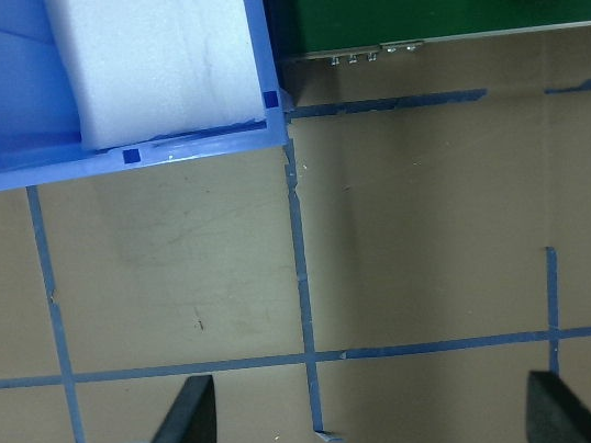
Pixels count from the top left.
Aligning the claw with the blue bin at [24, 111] in the gripper frame takes two hundred thirty-four millimetres left and one hundred millimetres up.
Along the tool axis, the blue bin sits beyond the tool tip by two hundred twenty-one millimetres.
